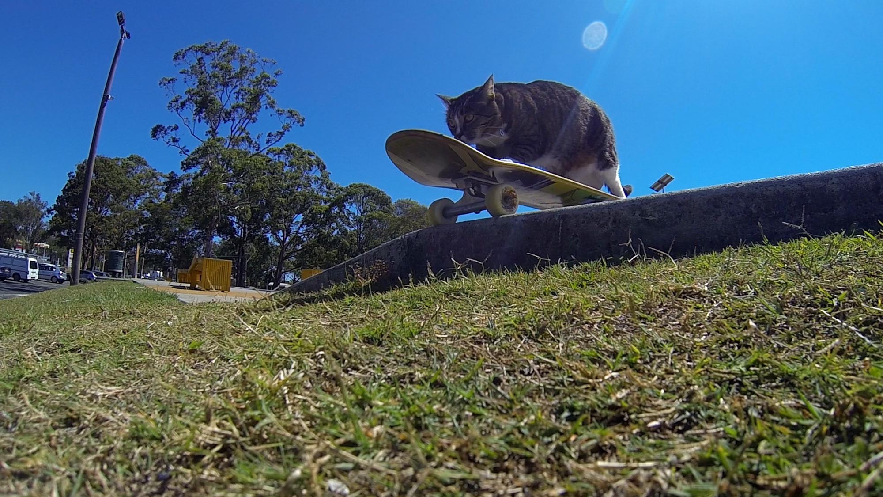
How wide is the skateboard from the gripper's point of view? About 0.18 metres
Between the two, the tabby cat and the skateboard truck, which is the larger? The tabby cat
